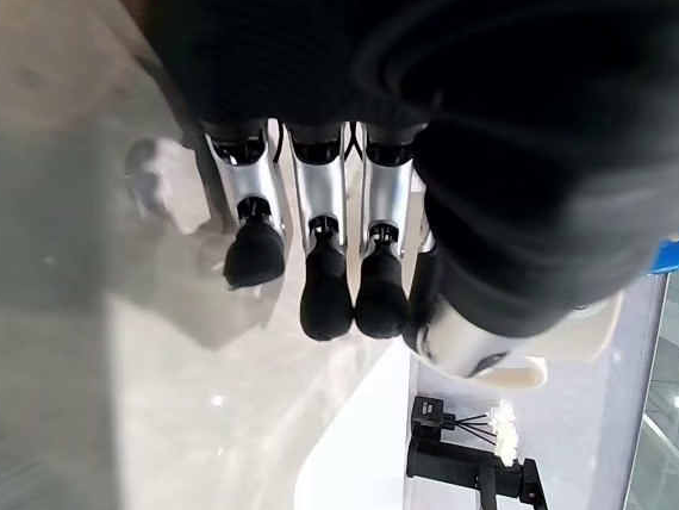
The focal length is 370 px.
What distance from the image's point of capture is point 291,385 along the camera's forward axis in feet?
0.611

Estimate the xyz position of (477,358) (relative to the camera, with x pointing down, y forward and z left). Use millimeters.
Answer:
(29, 100, -38)

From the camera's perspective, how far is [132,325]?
107 mm

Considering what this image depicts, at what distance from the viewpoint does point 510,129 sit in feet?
0.176

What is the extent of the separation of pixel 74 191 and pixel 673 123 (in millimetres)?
112

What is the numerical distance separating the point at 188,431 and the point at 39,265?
0.071 m

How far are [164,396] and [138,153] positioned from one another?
0.235 feet

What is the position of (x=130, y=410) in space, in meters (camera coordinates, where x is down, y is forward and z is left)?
(0.045, 0.107, 0.059)

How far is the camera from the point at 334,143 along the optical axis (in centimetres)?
12.7

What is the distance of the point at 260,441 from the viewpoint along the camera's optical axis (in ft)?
0.533

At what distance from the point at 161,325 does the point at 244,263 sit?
0.031 metres

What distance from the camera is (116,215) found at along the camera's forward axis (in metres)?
0.102

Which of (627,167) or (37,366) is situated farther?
(37,366)

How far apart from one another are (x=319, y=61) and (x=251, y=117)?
0.025 metres

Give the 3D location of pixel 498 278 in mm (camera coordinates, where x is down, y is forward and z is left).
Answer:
(4, 67, -30)

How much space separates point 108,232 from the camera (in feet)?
0.327

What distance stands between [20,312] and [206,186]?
0.203ft

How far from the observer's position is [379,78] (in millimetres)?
67

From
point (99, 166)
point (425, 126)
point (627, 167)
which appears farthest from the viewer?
point (99, 166)

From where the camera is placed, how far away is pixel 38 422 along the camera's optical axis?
88 millimetres

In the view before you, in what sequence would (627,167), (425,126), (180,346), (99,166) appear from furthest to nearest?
(180,346)
(99,166)
(425,126)
(627,167)

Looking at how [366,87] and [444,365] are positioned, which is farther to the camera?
[444,365]

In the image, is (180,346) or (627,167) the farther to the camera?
(180,346)
